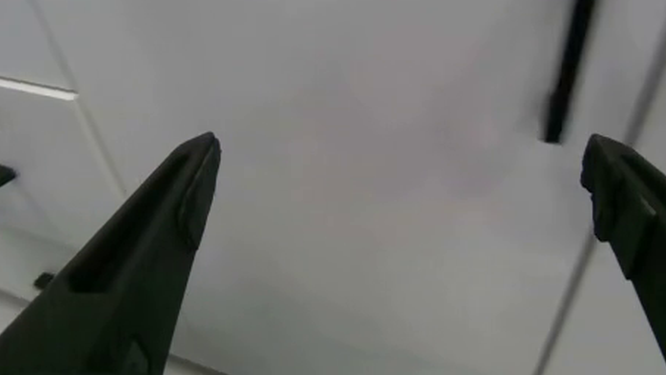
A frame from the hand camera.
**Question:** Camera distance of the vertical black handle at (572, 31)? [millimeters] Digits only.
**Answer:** 201

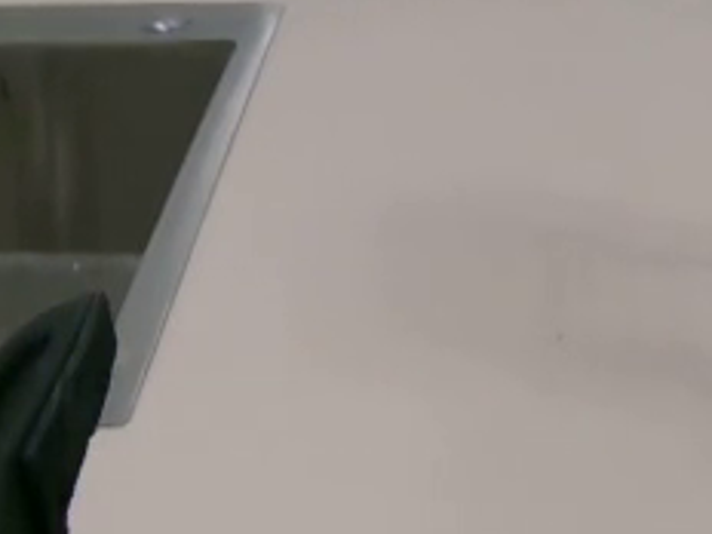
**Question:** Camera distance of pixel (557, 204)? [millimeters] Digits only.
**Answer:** 511

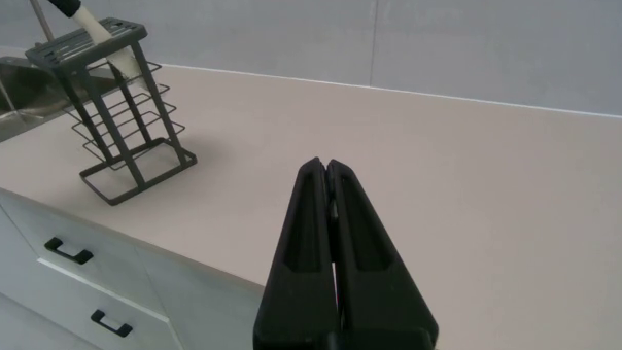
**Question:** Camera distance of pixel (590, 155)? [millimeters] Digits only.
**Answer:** 479

